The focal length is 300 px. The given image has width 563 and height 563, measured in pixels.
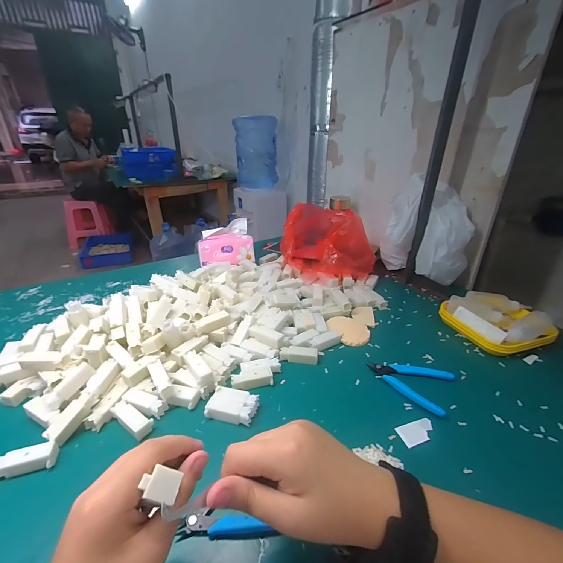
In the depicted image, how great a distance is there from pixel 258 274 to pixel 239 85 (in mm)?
1904

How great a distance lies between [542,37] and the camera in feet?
1.662

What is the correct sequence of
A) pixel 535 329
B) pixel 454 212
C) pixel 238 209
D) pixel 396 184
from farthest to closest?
pixel 238 209 > pixel 396 184 > pixel 454 212 > pixel 535 329

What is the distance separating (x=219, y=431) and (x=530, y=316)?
1.749 feet

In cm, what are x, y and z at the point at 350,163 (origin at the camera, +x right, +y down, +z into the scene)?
(21.6, -37.2, 94.0)

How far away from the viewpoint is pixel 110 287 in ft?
2.400

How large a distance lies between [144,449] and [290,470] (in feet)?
0.335

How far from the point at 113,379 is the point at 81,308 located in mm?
173

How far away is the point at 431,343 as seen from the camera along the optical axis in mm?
525

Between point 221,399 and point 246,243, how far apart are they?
0.462 meters

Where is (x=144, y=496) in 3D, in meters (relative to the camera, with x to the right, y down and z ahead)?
(-0.086, 0.135, 0.188)

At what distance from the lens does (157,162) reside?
2300mm

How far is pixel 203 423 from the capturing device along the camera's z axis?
389mm

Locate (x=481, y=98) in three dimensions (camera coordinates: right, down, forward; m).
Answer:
(0.402, -0.370, 0.601)

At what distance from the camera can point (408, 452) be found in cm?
35.2

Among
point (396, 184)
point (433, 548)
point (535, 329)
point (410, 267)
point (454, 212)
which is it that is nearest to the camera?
point (433, 548)

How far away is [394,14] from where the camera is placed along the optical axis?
71.3 centimetres

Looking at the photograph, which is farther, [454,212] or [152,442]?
[454,212]

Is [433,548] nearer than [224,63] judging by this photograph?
Yes

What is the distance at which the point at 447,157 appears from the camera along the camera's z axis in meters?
0.683

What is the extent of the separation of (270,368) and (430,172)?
519 mm

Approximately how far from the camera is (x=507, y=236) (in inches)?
34.55

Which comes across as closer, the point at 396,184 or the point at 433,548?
the point at 433,548
